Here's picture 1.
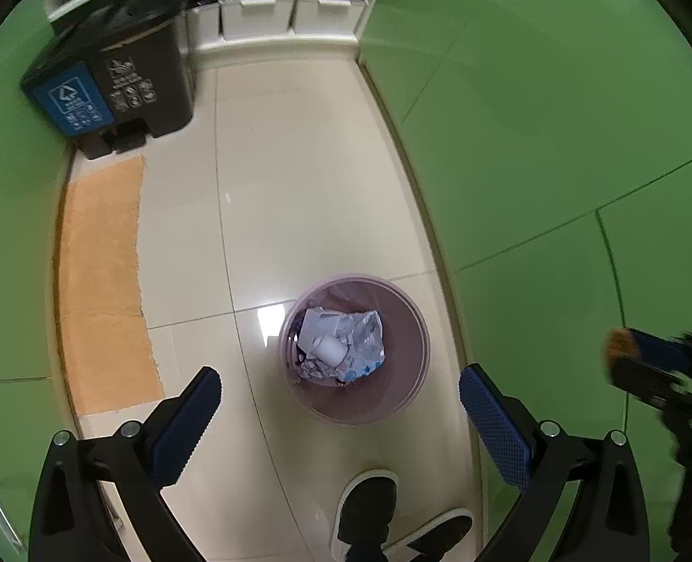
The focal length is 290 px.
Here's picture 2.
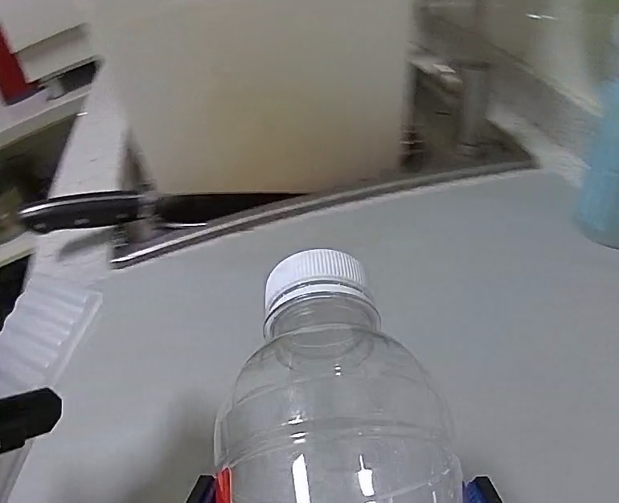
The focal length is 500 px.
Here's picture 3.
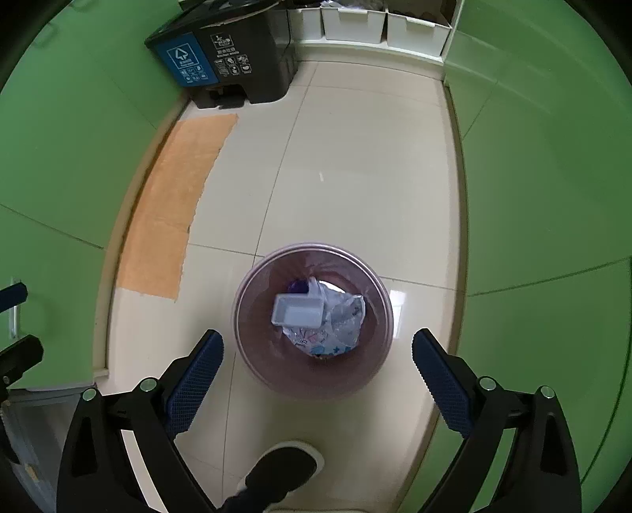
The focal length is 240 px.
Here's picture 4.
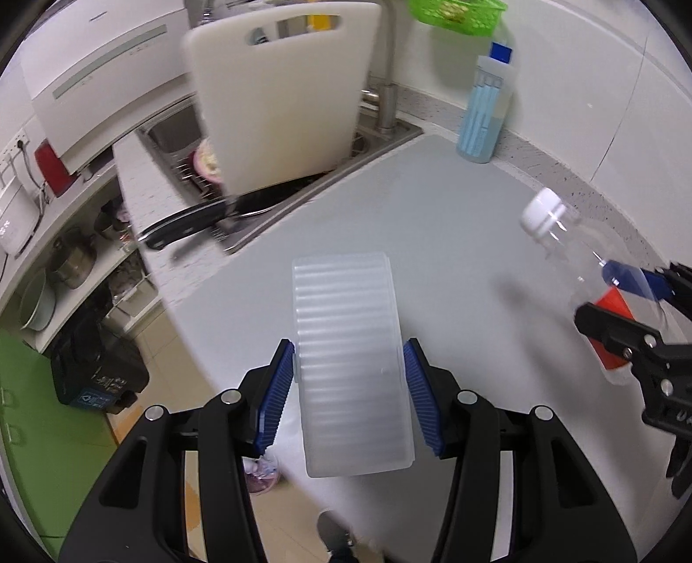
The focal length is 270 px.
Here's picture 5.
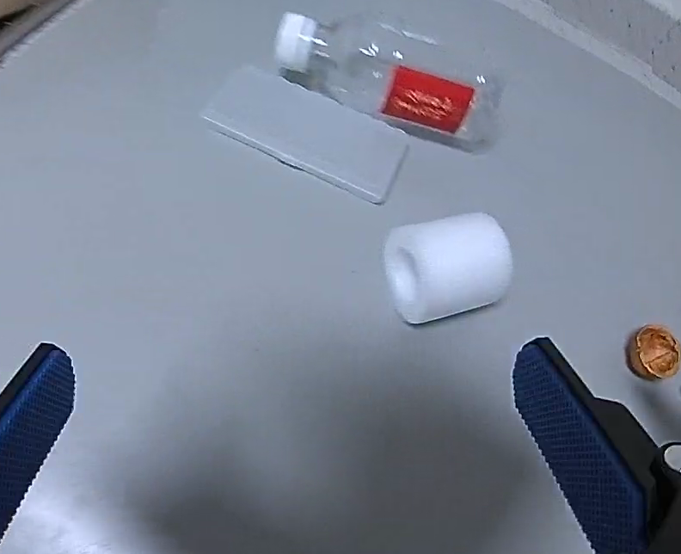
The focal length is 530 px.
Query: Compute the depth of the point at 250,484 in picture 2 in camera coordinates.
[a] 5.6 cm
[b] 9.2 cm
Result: [b]
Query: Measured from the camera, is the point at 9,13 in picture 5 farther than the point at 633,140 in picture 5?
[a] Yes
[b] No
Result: [b]
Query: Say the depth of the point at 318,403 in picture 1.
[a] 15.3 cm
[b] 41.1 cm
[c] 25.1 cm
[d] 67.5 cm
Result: [b]
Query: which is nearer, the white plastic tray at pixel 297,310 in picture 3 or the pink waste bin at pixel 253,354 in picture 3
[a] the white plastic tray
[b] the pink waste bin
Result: [b]
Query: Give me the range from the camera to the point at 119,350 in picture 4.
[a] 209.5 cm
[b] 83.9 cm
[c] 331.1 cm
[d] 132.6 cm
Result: [b]
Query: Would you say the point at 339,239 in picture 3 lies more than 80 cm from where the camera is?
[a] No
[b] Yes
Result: [a]
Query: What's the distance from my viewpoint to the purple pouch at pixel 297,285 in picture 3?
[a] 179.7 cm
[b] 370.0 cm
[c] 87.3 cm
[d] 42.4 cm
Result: [d]
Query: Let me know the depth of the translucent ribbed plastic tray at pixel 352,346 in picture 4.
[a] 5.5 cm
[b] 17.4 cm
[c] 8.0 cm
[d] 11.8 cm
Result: [d]
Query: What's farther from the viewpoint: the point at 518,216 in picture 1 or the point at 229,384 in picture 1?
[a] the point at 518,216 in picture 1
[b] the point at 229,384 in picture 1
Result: [b]
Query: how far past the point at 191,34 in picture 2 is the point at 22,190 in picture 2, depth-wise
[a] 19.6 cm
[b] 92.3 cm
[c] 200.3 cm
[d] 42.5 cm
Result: [b]
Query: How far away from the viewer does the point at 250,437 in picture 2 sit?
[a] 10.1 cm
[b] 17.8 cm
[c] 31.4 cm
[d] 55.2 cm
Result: [a]
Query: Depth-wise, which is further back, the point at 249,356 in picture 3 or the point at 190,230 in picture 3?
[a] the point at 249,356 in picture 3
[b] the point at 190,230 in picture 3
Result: [b]
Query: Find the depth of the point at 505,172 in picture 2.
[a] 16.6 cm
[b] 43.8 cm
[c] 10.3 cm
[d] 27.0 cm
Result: [b]
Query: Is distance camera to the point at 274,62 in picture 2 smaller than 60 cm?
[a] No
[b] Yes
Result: [b]
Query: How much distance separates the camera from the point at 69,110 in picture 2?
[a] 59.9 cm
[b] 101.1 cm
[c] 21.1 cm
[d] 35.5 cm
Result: [b]
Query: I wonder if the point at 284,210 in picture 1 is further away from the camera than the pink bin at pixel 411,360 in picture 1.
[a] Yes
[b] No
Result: [a]
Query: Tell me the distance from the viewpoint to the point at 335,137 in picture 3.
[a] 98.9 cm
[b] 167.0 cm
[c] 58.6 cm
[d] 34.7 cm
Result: [c]
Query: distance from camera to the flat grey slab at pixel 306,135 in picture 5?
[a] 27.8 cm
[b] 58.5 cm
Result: [a]
